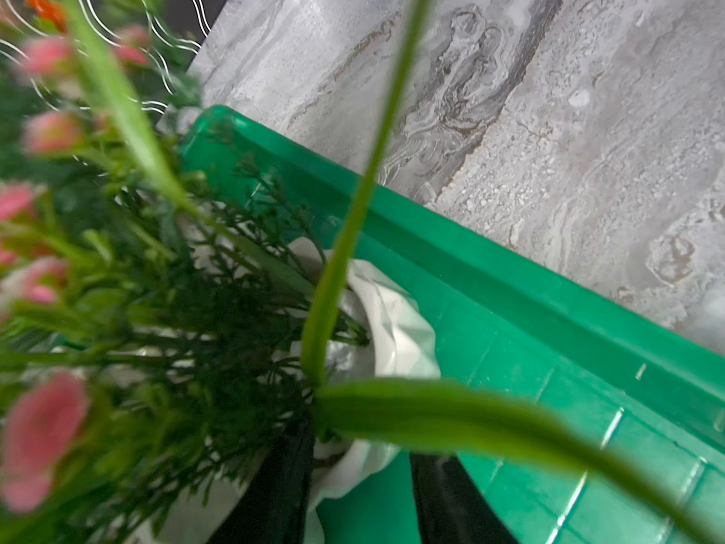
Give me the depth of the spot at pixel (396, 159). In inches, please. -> 8 in from the camera.
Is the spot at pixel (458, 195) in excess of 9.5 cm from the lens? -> yes
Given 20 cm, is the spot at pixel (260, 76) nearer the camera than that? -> no
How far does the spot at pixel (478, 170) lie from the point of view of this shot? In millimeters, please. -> Estimated at 178 mm.
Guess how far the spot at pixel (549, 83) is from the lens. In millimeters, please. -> About 173 mm from the camera.
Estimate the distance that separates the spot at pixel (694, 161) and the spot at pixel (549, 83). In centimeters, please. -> I get 8 cm.
